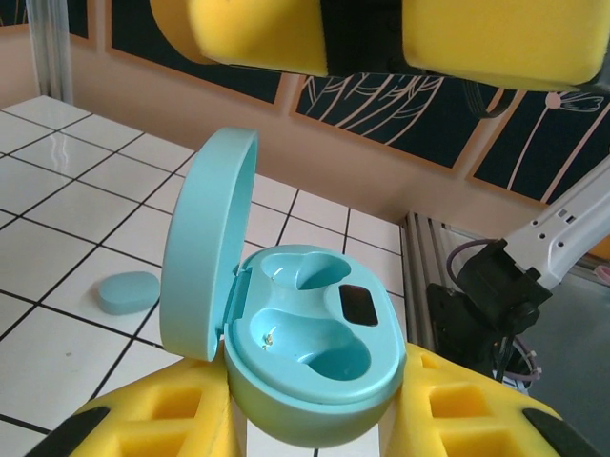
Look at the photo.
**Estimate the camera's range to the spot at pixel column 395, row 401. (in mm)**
72 mm

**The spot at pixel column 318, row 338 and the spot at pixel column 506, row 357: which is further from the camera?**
The spot at pixel column 506, row 357

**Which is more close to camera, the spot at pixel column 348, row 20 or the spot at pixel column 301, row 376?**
The spot at pixel column 301, row 376

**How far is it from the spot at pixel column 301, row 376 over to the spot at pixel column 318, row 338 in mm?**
16 mm

